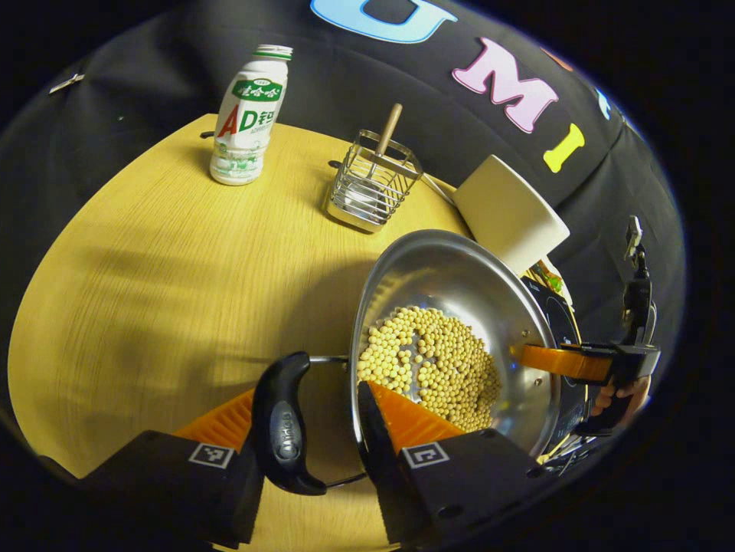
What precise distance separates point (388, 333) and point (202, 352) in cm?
15.1

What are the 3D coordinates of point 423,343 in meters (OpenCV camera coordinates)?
(0.055, 0.072, 0.224)

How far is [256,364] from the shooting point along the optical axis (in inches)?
5.63

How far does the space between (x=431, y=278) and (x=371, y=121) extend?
1.602ft

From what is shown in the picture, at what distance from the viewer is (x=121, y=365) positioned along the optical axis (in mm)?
85

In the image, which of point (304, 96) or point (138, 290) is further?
point (304, 96)

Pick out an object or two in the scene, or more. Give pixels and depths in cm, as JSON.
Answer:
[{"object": "soybeans", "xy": [426, 359], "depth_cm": 21.8}, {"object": "steel pot", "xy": [442, 276], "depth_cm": 25.2}]

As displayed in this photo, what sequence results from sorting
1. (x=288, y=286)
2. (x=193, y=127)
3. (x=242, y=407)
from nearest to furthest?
(x=242, y=407) < (x=288, y=286) < (x=193, y=127)

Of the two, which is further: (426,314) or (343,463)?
(426,314)

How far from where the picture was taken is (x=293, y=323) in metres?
0.177

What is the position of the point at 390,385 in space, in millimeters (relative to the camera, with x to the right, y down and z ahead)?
(23, 99, 180)

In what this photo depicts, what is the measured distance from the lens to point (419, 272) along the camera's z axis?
238 millimetres

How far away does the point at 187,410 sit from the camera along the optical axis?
98 mm

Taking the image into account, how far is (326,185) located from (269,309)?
22.7cm

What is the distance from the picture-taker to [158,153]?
19.8 cm

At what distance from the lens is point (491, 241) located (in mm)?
406

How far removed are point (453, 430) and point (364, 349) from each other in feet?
0.370

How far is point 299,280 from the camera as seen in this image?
203 mm
